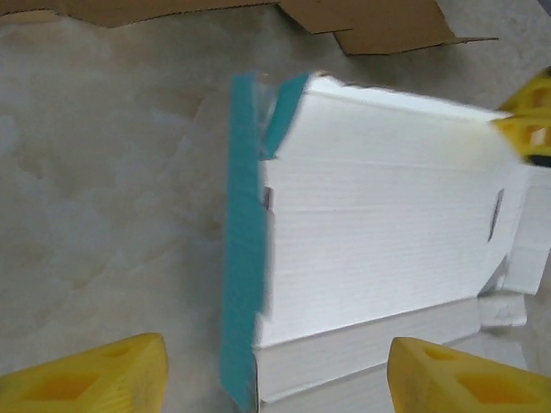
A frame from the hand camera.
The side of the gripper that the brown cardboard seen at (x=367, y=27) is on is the right.
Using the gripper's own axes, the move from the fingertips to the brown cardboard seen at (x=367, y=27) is 0.080 m right, 0.089 m up and 0.299 m forward.
